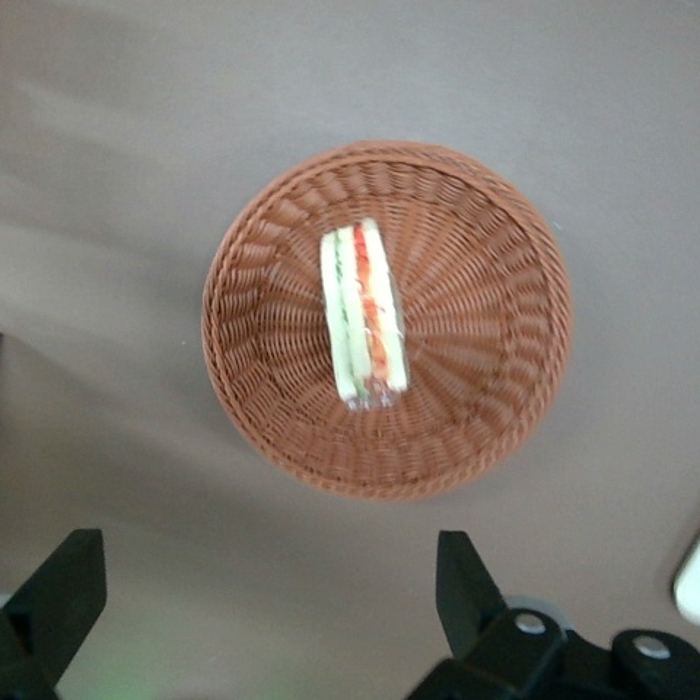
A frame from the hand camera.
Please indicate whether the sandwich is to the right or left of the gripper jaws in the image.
Right

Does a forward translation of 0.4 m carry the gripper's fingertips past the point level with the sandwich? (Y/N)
Y

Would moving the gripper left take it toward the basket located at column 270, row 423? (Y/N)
Y

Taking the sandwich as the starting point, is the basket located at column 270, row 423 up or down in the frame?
Down

